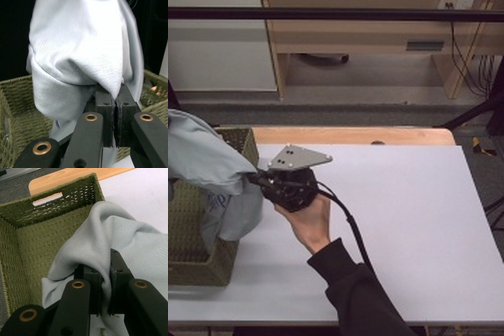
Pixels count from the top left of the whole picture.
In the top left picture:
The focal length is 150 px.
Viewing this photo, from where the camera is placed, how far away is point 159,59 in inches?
54.40

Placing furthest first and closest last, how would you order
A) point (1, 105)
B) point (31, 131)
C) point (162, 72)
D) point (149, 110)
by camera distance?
point (162, 72) > point (31, 131) > point (1, 105) > point (149, 110)

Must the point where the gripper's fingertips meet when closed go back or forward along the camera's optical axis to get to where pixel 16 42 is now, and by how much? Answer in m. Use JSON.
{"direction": "forward", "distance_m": 0.814}

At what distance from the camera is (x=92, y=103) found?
97 millimetres

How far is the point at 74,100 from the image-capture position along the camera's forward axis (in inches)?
4.92

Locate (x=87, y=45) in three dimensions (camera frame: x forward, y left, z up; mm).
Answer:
(103, -2, 26)

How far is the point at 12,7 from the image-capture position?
841 mm

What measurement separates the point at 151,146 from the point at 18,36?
0.996 m

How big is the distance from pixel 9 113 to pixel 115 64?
38.1 centimetres

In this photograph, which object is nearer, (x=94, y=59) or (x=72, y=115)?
(x=94, y=59)

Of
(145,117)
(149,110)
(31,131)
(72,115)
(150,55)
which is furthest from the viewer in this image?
(150,55)

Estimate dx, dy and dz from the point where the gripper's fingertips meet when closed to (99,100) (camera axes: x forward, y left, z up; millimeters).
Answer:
(-25, 10, -1)

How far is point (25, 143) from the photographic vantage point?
37.0cm

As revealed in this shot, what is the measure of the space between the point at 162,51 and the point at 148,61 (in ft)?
0.527

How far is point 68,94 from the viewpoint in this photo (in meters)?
0.121

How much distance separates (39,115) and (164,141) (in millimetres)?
425

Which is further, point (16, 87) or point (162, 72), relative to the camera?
point (162, 72)

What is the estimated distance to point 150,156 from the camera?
0.053 m

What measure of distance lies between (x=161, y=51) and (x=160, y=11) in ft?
1.114

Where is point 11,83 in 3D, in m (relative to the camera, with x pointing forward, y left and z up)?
(0.406, 0.185, 0.001)

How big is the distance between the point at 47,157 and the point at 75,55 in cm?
6.6

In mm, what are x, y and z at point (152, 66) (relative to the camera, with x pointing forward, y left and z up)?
(1459, -681, 171)

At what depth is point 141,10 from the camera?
1.295 m

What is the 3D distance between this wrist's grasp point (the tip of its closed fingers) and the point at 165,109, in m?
0.246

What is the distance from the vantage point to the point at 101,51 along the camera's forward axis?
0.099m

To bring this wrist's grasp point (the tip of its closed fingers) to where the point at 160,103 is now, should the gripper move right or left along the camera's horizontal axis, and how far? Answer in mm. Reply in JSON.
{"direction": "right", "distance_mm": 132}

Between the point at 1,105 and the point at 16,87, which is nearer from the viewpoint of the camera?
the point at 1,105
